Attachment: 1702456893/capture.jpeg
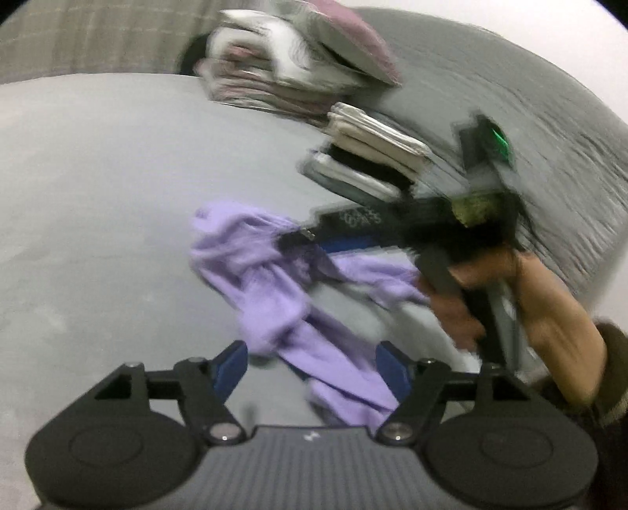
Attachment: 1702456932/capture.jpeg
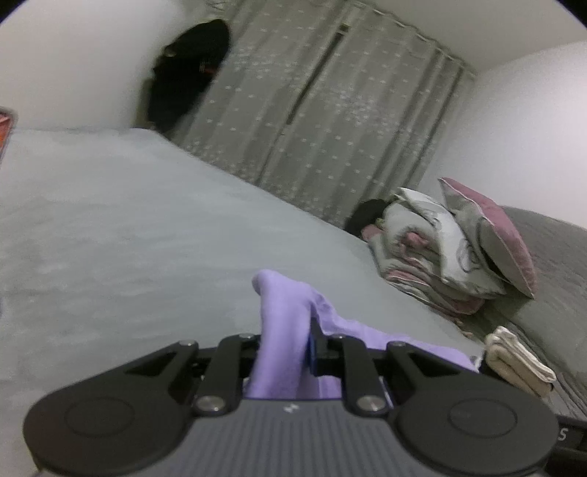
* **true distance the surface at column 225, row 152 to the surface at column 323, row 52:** 135.0 cm.
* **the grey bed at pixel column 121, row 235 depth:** 37.9 cm.
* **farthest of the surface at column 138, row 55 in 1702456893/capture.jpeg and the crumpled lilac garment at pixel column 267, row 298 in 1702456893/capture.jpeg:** The surface at column 138, row 55 in 1702456893/capture.jpeg.
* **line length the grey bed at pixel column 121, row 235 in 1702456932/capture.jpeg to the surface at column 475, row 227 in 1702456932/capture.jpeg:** 102.9 cm.
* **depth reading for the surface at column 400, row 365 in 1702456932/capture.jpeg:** 7.6 cm.
